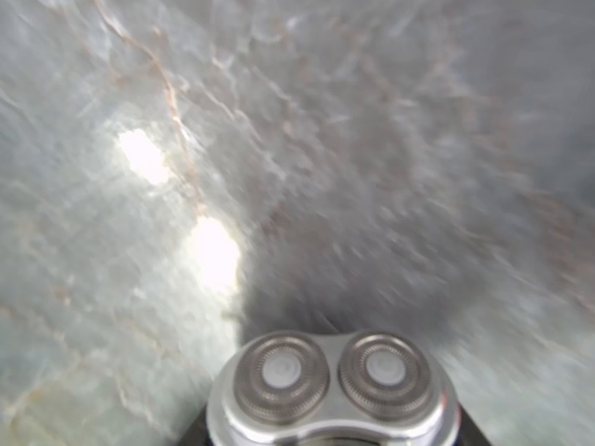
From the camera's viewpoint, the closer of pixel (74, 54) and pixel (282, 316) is pixel (74, 54).
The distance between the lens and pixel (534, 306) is nine centimetres.
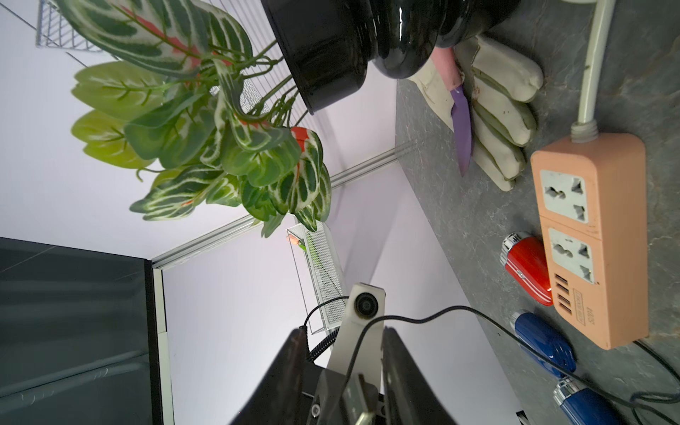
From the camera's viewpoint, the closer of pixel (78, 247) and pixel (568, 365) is pixel (568, 365).
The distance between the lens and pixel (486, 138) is twenty-seven centimetres.
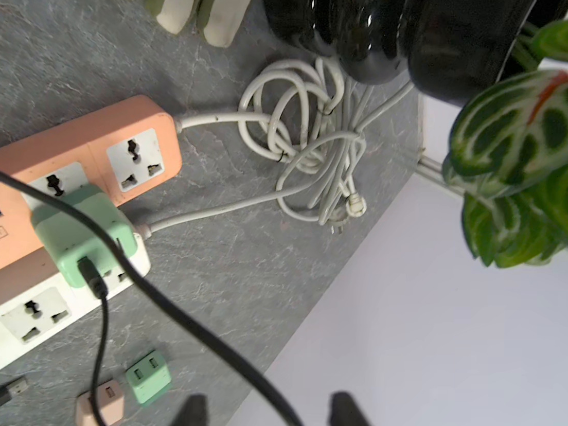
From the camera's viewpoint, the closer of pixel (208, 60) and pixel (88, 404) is pixel (208, 60).
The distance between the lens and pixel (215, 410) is sixty centimetres.
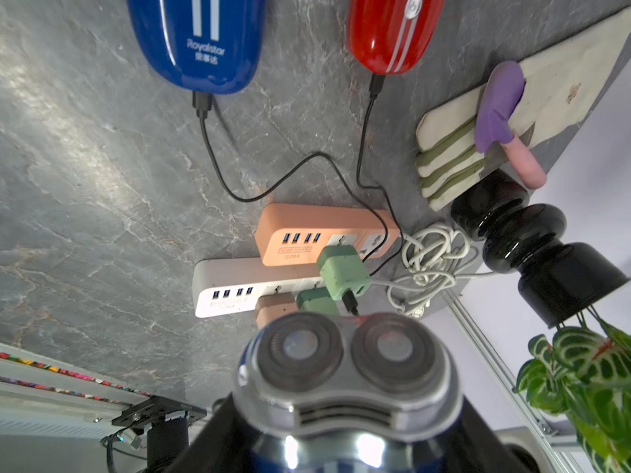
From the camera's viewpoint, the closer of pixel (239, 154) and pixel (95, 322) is pixel (239, 154).
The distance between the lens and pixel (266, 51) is sixteen centimetres.
